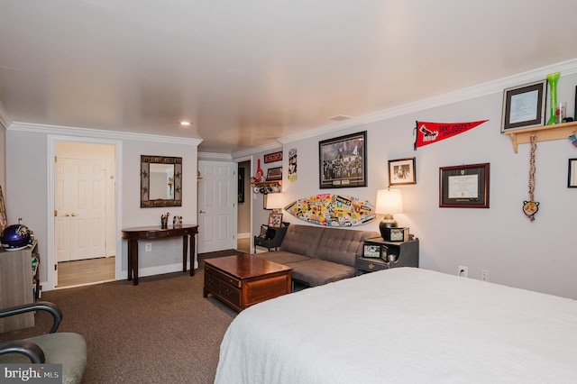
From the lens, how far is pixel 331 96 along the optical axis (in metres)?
3.16

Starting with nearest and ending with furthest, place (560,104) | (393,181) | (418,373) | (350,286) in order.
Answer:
(418,373) < (350,286) < (560,104) < (393,181)

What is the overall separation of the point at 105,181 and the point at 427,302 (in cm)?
656

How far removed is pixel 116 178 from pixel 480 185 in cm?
482

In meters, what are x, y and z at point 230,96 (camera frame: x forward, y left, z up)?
(3.12, 0.58, 0.94)

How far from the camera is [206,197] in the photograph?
267 inches

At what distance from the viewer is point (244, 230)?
8.30 metres

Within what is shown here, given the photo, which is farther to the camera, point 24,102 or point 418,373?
point 24,102

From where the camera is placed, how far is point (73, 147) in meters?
6.00

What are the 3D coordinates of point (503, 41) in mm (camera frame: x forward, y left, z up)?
(2062, -1409, 984)

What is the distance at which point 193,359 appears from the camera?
2494mm

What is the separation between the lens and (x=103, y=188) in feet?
21.0

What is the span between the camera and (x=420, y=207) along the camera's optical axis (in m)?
3.42

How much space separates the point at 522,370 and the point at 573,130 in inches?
86.4

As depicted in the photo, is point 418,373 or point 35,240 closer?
point 418,373

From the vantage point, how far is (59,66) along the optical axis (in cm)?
239

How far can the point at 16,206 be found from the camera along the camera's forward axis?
4172mm

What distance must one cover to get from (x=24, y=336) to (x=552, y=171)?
15.6 ft

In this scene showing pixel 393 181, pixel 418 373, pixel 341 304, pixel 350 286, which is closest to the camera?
pixel 418 373

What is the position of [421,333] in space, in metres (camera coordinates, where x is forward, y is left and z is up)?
(1.29, -0.54, -0.58)

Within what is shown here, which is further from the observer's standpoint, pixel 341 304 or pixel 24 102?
pixel 24 102

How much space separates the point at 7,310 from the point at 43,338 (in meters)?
0.26

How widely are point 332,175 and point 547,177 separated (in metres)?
2.45
